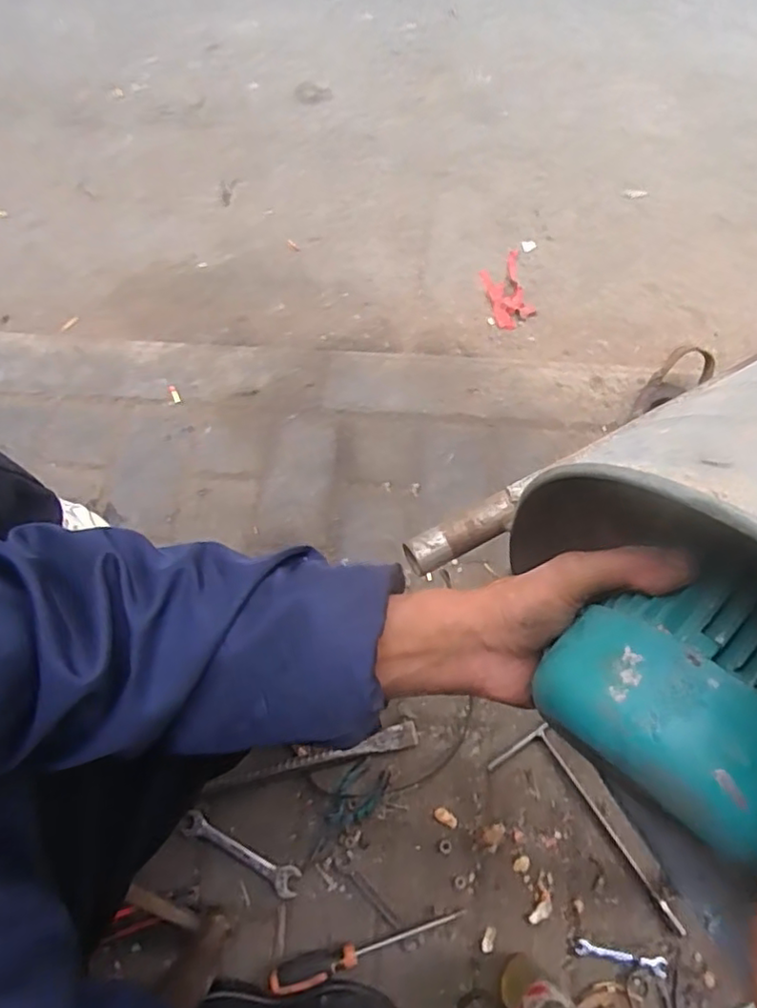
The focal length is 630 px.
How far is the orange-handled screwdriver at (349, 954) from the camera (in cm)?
78.3
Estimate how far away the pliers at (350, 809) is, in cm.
83.8
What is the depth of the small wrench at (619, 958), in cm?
80.5
